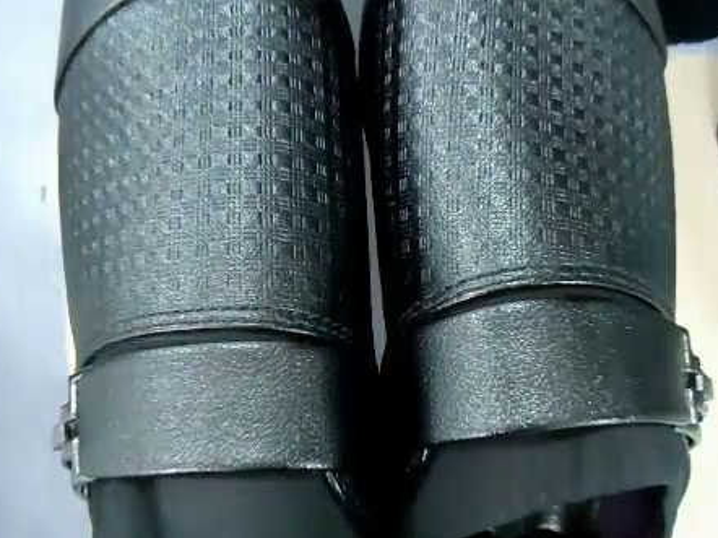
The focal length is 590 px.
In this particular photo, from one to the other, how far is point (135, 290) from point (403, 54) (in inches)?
2.79

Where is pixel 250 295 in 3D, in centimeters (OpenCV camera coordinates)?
(-1.9, 0.4, 10.1)

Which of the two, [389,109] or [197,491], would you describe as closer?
[197,491]

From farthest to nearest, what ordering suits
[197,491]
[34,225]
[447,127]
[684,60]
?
1. [34,225]
2. [684,60]
3. [447,127]
4. [197,491]

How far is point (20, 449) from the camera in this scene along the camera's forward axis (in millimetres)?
1231

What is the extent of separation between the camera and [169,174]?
0.105 m

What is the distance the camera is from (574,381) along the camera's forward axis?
96 millimetres

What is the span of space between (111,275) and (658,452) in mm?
109

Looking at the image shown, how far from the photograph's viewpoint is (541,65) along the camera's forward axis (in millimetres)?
109

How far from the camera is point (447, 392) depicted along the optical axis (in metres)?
0.102

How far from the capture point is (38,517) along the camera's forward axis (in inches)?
47.76

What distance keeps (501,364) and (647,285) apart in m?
0.037

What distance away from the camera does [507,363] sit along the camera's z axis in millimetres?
98

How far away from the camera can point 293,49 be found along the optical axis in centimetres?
11.4

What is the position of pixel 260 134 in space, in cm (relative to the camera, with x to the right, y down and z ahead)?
(-1.8, -2.5, 10.8)

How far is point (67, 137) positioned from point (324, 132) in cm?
5.7

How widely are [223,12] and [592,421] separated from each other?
0.342 feet

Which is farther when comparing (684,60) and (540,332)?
(684,60)

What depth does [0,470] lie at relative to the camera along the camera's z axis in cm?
122.5

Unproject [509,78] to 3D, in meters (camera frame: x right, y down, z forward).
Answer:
(0.029, -0.037, 0.108)

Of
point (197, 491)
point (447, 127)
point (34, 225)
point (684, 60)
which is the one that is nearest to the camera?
point (197, 491)

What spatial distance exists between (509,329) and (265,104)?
2.41 inches

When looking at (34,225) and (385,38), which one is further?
(34,225)
